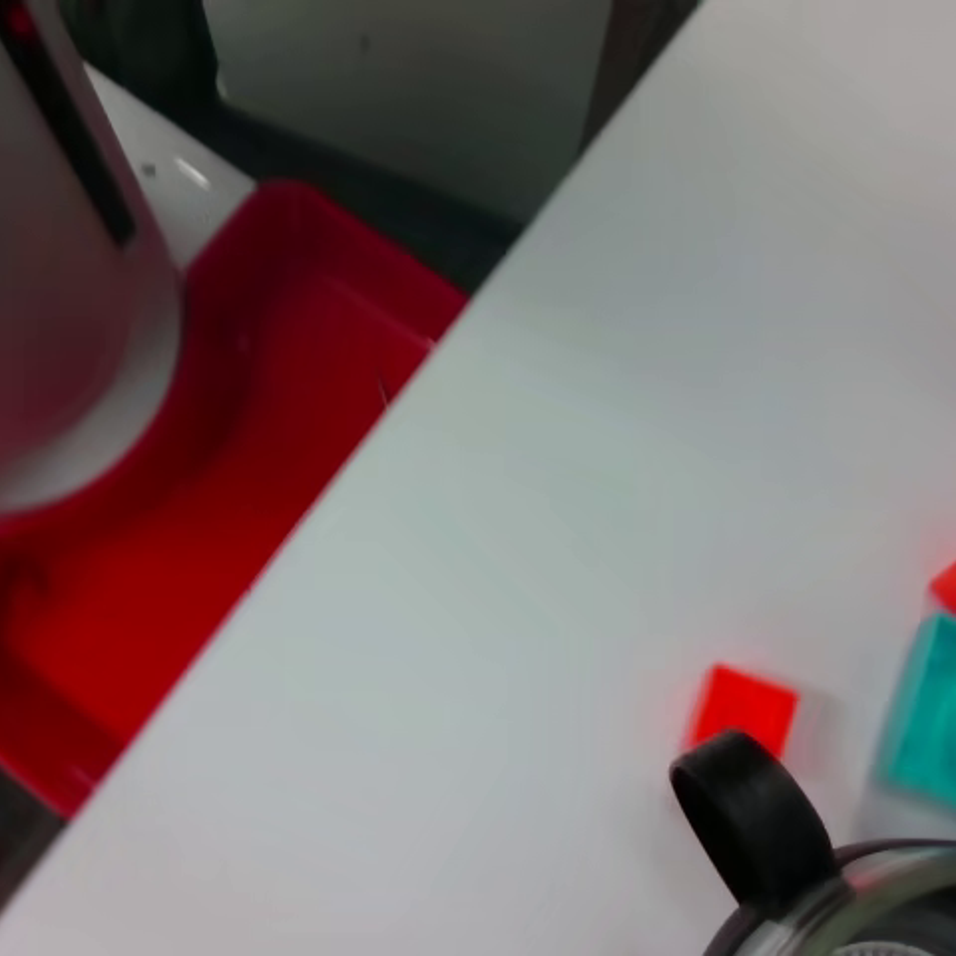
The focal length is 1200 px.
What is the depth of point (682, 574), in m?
0.236
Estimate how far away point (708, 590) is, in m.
0.235
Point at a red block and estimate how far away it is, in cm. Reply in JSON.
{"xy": [741, 706], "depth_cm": 21.9}
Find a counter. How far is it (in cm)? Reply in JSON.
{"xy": [578, 500], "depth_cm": 24.1}
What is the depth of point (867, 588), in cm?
23.4
